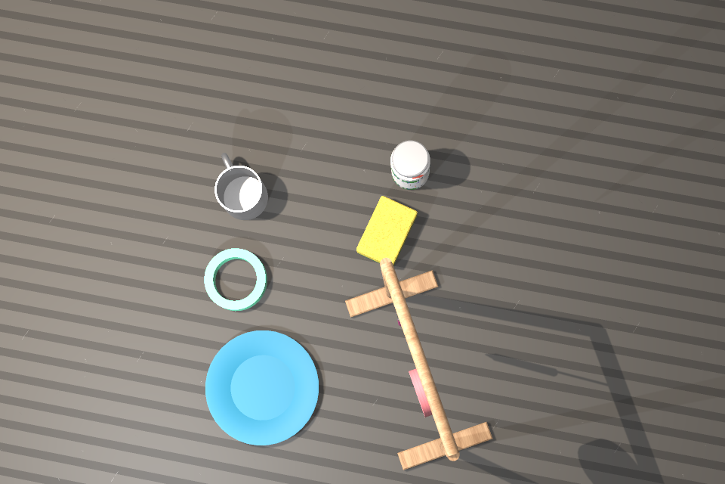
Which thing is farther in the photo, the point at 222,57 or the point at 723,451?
the point at 222,57

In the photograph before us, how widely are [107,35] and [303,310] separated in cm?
61.6

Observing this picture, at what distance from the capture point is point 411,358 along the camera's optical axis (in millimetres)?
1992

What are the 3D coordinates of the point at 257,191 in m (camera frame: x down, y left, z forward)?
(-0.088, 0.186, 2.042)

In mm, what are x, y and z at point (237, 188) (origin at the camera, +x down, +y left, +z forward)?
(-94, 220, 2045)

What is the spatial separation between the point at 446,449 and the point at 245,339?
55.4 cm

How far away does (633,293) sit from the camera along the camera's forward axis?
199.2 cm

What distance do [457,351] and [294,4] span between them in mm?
686

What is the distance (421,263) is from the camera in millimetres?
2015

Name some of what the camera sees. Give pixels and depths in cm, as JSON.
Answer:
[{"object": "mug", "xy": [240, 191], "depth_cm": 204.4}, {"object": "jar", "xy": [410, 165], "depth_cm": 192.8}]

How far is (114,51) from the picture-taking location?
2.10 metres

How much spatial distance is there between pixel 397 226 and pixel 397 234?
0.047ft

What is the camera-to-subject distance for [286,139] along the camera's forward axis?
2.06m

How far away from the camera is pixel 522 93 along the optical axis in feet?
6.73

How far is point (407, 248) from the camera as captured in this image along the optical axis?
202.0cm

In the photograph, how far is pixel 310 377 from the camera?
1.98m
